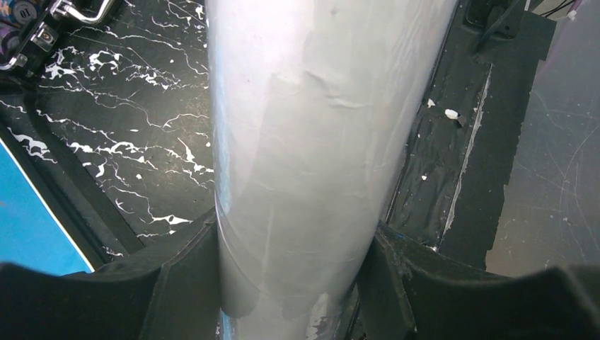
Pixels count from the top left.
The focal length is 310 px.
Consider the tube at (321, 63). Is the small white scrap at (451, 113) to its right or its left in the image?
right
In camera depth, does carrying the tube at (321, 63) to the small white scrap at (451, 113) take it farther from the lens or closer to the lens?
farther
